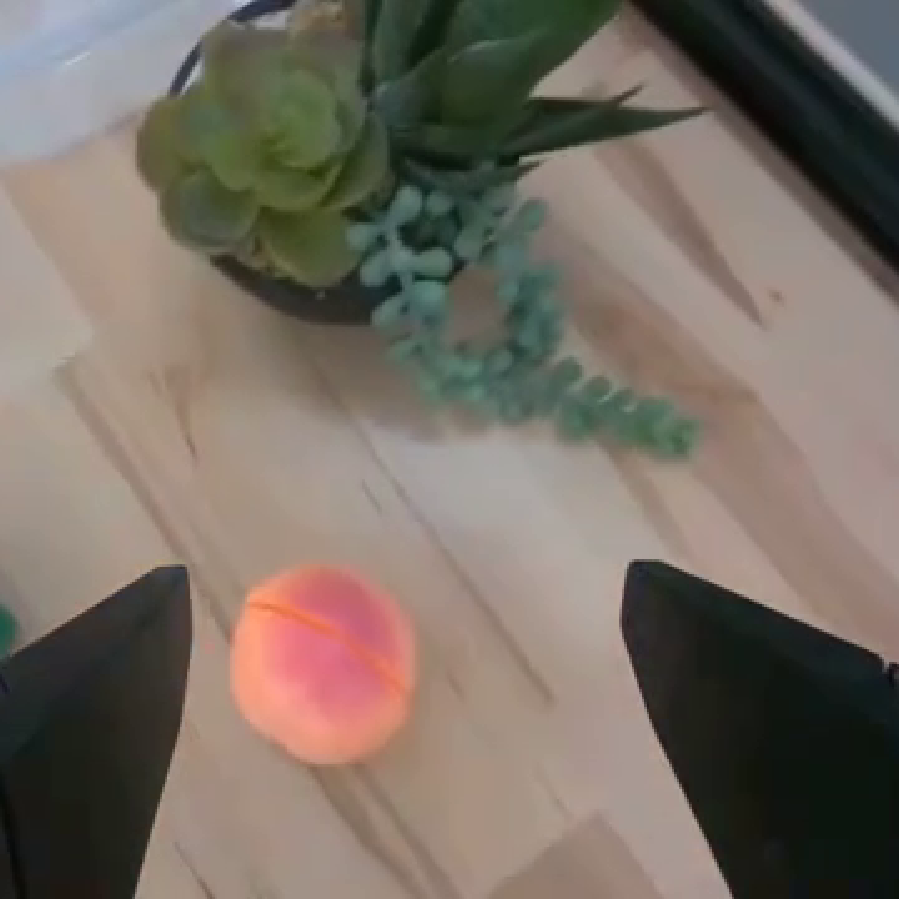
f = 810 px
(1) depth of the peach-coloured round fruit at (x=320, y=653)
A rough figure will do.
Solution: 21 cm
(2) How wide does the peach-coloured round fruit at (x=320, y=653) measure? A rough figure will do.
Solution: 5 cm
